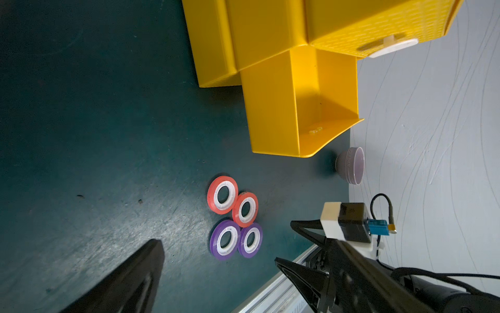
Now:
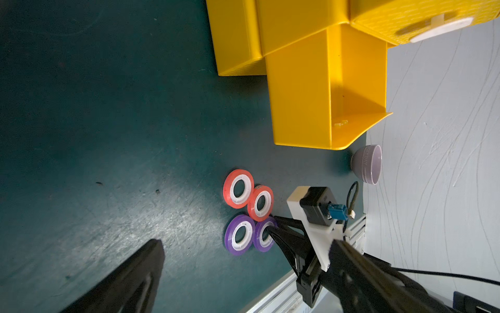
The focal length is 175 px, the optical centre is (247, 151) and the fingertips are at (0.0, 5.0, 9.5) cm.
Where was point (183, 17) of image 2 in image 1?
[163, 33]
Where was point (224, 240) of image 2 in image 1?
[209, 246]
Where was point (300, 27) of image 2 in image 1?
[267, 47]
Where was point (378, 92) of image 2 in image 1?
[350, 100]
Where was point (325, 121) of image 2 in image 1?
[293, 132]
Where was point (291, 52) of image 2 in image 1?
[262, 68]
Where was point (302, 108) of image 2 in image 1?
[273, 119]
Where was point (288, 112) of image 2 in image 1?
[262, 123]
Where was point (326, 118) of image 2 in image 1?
[294, 128]
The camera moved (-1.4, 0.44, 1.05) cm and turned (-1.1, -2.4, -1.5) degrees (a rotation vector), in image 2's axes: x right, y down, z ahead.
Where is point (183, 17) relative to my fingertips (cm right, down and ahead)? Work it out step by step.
In image 1: (163, 33)
Lens distortion: small
Without the rotation = (163, 33) rotated by (1.1, 2.4, 1.5) degrees = (174, 28)
Parallax in y = 28 - 17 = 11 px
Pixels from centre = 28 - 151 = -123 px
Depth = (focal length · move down - pixels from centre · move ahead) / parallax = (175 · 0.44 - (-123) · 1.05) / 11 = (77 - (-129.15)) / 11 = 206.15 / 11 = 18.7 cm
Right of the camera ≈ -6.9 cm
Down from the camera ≈ -13.5 cm
Offset = (right, down, depth) - fingertips = (-6.9, -13.5, 18.7) - (0.0, 5.0, 9.5) = (-6.9, -18.5, 9.2) cm
Is that point where the fingertips would close? no
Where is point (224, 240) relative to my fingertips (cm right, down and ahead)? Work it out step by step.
In image 1: (209, 246)
Lens distortion: small
Without the rotation = (209, 246) rotated by (1.1, 2.4, 1.5) degrees = (215, 240)
Parallax in x = 215 - 224 = -9 px, too small to triangulate
Estimated depth ≈ 24.0 cm
Right of the camera ≈ -3.1 cm
Down from the camera ≈ 11.4 cm
Offset = (right, down, depth) - fingertips = (-3.1, 11.4, 24.0) - (0.0, 5.0, 9.5) = (-3.1, 6.4, 14.5) cm
Is that point where the fingertips would close? no
